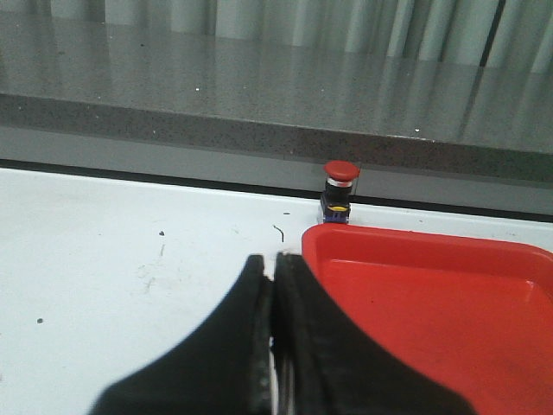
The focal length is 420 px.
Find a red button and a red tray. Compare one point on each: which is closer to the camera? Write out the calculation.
Red button: pixel (340, 170), depth: about 46.1 cm
Red tray: pixel (460, 307), depth: about 39.2 cm
Comparison: 39.2 < 46.1
Closer to the camera: red tray
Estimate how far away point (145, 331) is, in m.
0.328
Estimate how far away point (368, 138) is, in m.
0.520
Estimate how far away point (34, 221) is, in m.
0.449
